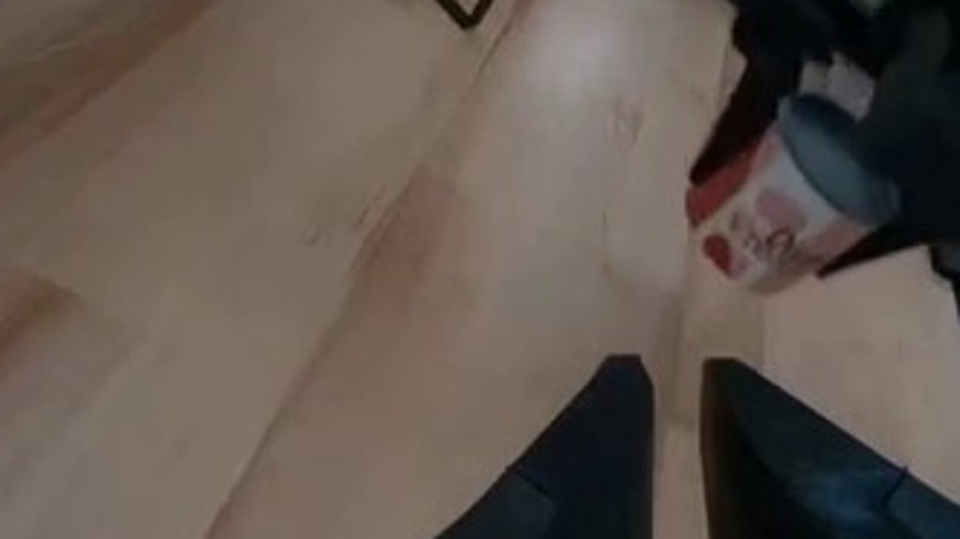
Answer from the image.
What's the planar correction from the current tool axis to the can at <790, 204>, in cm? 5.8 cm right, then 4.8 cm down
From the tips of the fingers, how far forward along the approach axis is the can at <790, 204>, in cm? 22.9 cm
